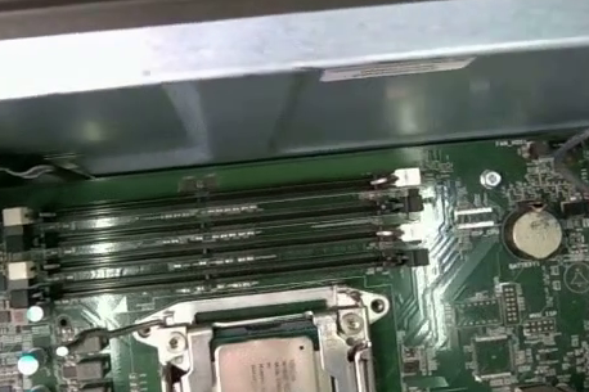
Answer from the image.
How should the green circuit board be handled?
Hold it by its edges with the power off, and ground yourself first to avoid static damage.
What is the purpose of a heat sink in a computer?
To draw heat away from components
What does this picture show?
It shows the inside of a computer, with a green motherboard holding a processor in a metal bracket, a row of long dark memory slots and a coin battery, next to a grey metal panel.
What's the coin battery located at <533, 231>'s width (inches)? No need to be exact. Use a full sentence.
Edge to edge, the coin battery located at <533, 231> spans 1 inch.
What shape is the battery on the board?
The battery is round and flat, like a coin.
